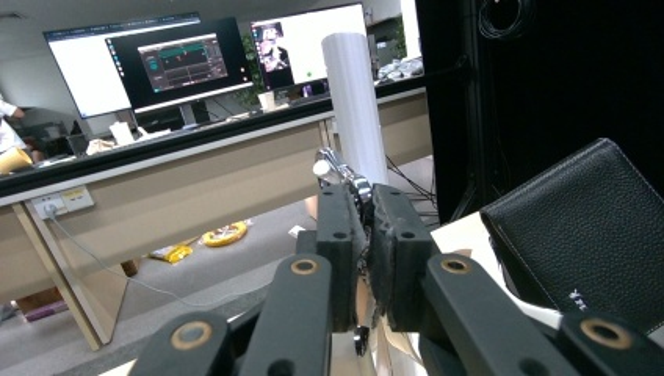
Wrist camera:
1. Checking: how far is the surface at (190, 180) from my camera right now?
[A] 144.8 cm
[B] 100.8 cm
A
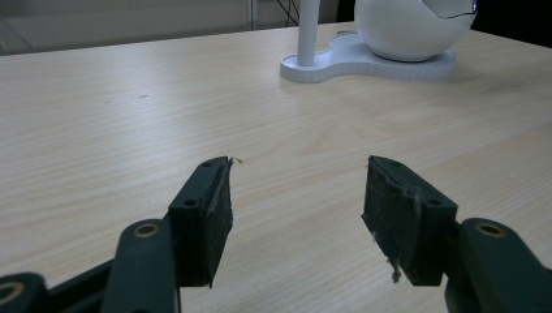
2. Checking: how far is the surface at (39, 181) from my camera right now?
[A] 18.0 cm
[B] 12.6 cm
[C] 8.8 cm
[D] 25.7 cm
A
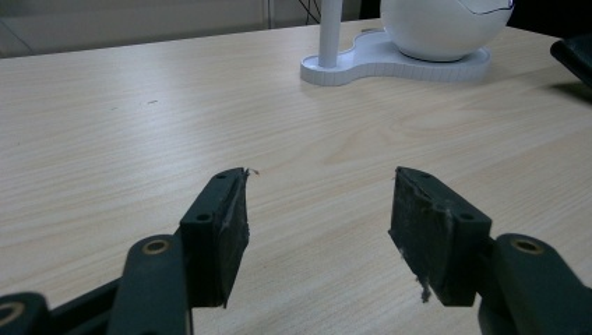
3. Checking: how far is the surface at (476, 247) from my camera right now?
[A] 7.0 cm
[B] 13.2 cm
A
